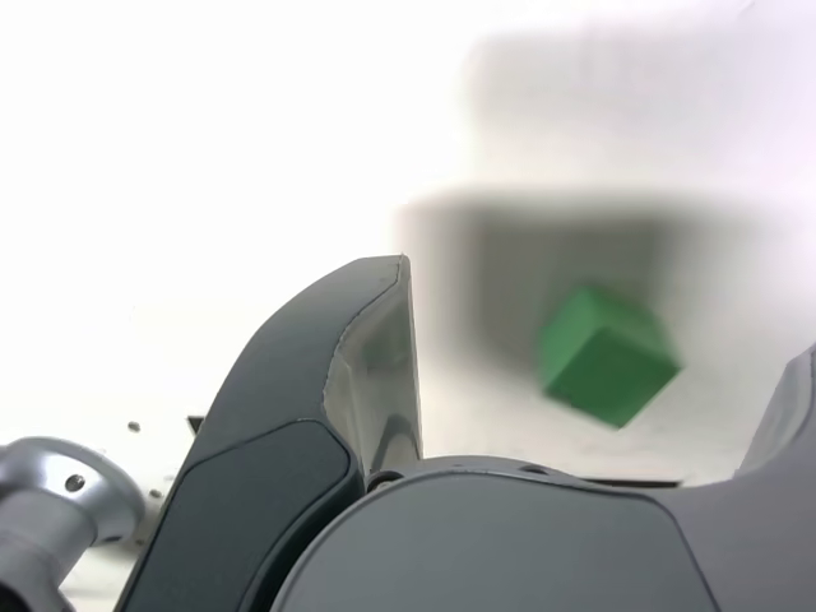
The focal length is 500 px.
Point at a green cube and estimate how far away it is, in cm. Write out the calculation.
Position in the image: (607, 356)
Opposite edges: (559, 312), (647, 400)
Size in pixels = sqrt((647 - 559)^2 + (400 - 312)^2) = 124 px
Actual size: about 5.1 cm
Depth = focal length * actual size / size in pixels = 500 * 5.1 / 124 = 20.6 cm
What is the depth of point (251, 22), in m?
0.184
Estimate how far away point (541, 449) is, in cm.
27.7
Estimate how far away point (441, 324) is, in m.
0.243
